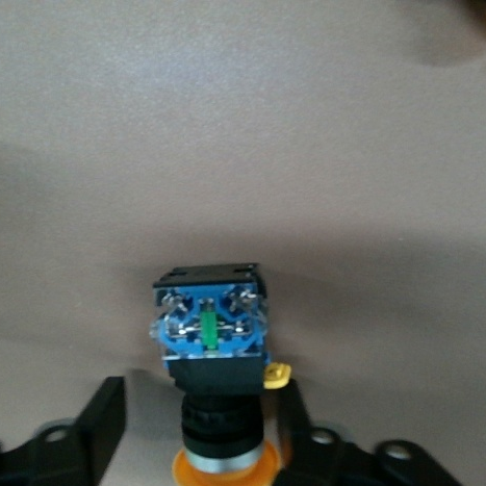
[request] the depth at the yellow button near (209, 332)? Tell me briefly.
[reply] About 12.2 centimetres from the camera.
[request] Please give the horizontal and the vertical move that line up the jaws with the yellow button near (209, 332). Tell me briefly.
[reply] Go 0.4 centimetres right and 4.0 centimetres up.
